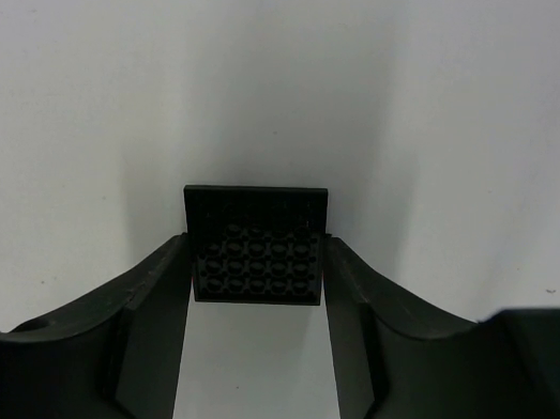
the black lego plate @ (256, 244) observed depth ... 146mm.
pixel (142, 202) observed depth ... 146mm.
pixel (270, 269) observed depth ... 151mm.
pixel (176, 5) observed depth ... 116mm.
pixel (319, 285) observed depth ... 154mm.
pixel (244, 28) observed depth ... 118mm.
